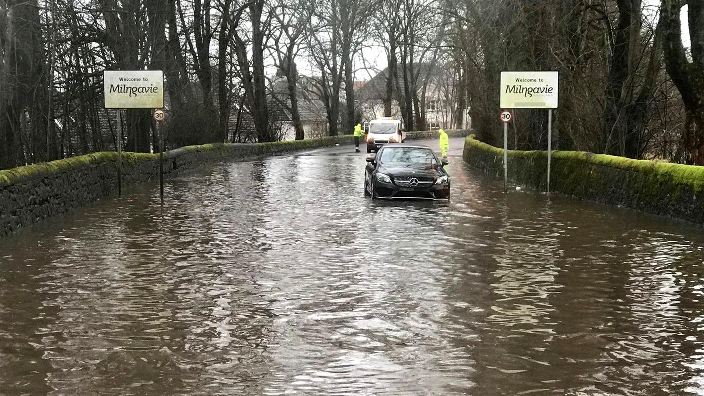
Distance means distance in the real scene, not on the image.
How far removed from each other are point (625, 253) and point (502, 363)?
6.84 meters

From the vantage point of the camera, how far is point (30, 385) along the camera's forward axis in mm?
6959

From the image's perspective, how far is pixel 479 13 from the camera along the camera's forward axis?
3415cm

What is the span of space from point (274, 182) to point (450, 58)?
4898cm

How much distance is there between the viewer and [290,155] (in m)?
54.5

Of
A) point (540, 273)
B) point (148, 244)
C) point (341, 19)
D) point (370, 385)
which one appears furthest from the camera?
point (341, 19)

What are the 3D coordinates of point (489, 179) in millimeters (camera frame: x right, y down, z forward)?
(4320, -587, 32082)

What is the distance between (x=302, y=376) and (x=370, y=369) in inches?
20.6

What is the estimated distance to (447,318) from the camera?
934 cm

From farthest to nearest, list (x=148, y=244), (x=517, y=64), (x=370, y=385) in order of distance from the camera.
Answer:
(x=517, y=64), (x=148, y=244), (x=370, y=385)

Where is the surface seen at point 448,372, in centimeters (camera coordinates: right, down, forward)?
(69, 125, 732)

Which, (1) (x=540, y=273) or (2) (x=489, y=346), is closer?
(2) (x=489, y=346)

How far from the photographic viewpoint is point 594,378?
715 centimetres

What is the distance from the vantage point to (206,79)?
49.5 metres

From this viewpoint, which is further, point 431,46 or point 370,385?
point 431,46

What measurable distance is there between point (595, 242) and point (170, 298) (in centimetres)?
727

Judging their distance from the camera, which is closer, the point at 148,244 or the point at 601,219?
the point at 148,244

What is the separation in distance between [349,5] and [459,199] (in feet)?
30.8

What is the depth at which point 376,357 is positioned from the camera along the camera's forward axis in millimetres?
7795

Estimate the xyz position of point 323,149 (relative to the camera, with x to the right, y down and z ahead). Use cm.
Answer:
(-178, -305, 6358)

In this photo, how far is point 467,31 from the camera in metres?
45.4

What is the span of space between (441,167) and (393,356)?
640 inches

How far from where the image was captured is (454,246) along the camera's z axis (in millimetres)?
14769
